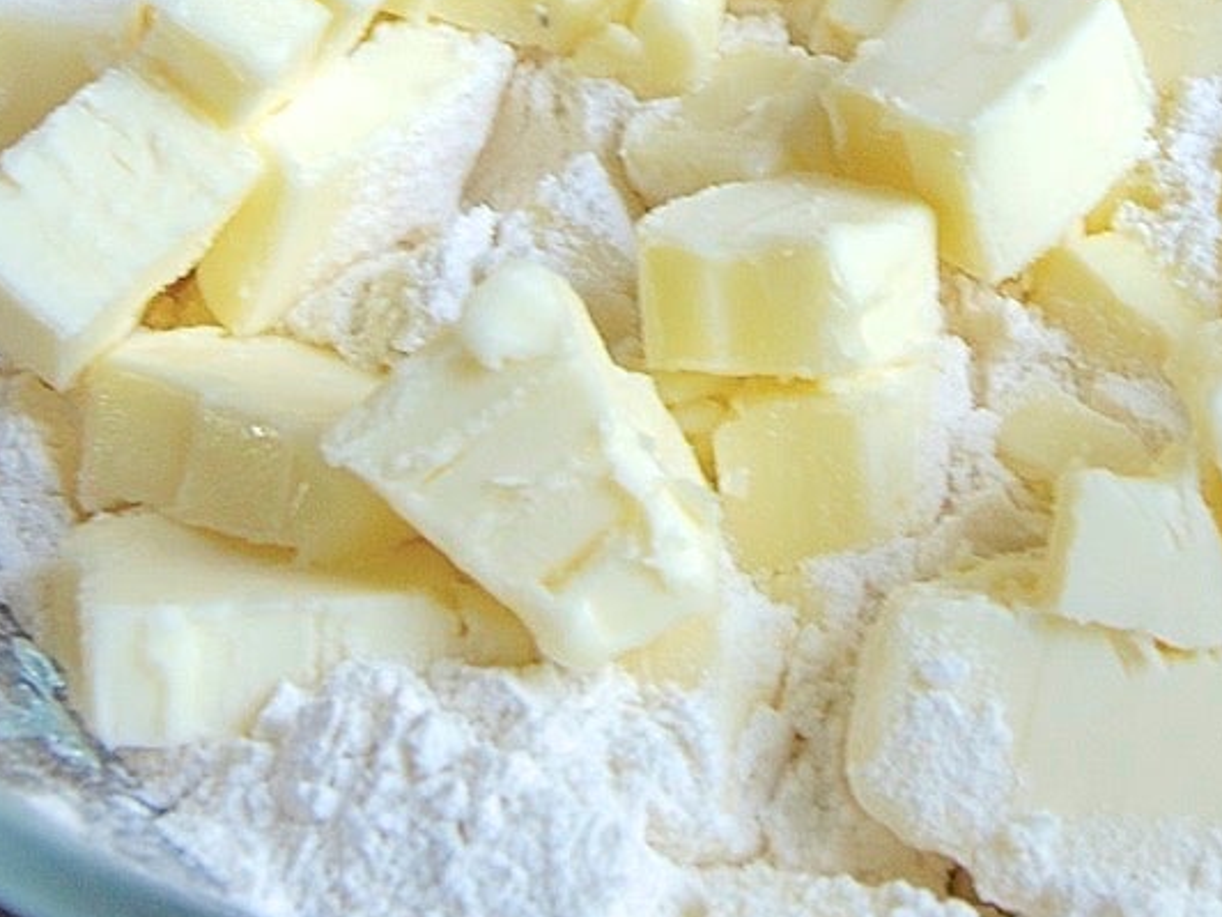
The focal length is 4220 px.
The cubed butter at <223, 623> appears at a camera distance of thirty-eight centimetres.
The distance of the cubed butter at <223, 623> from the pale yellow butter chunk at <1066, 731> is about eight centimetres.
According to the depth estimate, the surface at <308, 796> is thirty-seven centimetres from the camera.
